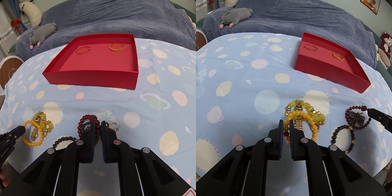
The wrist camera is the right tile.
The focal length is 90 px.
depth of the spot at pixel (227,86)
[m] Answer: 0.162 metres
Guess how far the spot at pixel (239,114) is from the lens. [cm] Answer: 13.8 centimetres
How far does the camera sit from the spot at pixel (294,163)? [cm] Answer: 11.6 centimetres
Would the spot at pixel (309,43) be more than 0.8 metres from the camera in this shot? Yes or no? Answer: No
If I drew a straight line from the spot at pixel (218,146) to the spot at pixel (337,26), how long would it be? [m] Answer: 1.484 metres
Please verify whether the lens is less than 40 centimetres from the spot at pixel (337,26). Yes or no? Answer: No
